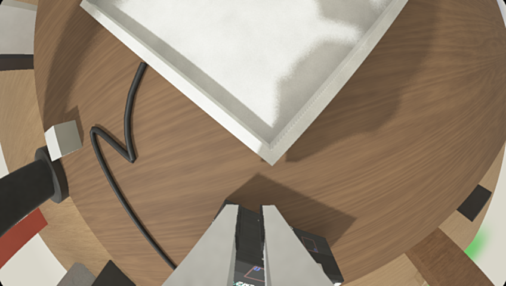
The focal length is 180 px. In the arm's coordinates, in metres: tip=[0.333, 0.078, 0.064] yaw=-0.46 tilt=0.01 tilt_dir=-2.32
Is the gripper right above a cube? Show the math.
Cube: pixel (62, 139)
Where the gripper would land: (251, 178)
Error right in the picture ≈ -0.198 m
Error up in the picture ≈ 0.037 m
Picture right, in the arm's axes = (cos(yaw), sin(yaw)) = (cos(-0.46), sin(-0.46)) = (0.896, -0.444)
Picture up, in the arm's axes = (-sin(yaw), cos(yaw)) = (0.444, 0.896)
Move = error right × picture right + error up × picture up = -0.198 × (0.896, -0.444) + 0.037 × (0.444, 0.896) = (-0.161, 0.121) m
New position = tip + move = (0.333, 0.078) + (-0.161, 0.121) = (0.172, 0.199) m
Distance to move = √((-0.161)² + 0.121²) = 0.201 m
Lined up (within 0.02 m)? 0.201 ≥ 0.02, so no
